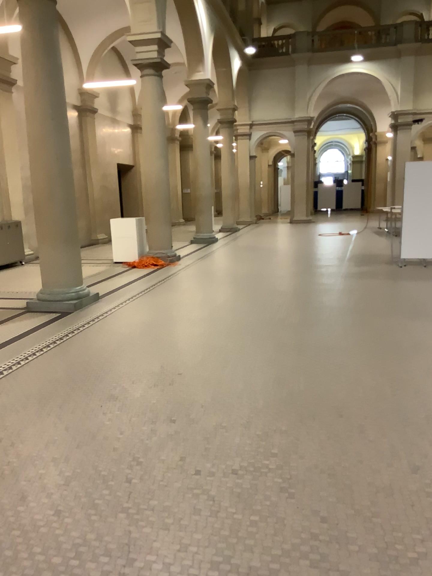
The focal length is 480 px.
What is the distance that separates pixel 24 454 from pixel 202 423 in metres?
1.10

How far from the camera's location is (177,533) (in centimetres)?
214

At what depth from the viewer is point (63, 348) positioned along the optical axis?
4.75 meters

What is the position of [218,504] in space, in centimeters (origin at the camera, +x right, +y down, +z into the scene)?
(2, 109, 233)

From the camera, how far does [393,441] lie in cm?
283

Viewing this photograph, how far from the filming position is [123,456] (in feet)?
9.10

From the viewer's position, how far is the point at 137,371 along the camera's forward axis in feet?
13.5

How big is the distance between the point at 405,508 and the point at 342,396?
4.05 feet

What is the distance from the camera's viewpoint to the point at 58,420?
10.6ft

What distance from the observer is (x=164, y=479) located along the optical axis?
2541 millimetres

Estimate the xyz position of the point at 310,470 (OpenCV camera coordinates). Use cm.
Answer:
(51, 102, 256)

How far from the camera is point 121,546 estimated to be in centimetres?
207

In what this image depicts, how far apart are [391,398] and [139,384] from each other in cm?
192

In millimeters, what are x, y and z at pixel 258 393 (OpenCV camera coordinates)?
(327, 839, 3562)

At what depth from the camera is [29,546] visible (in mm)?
2088

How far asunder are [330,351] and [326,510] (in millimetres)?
2283
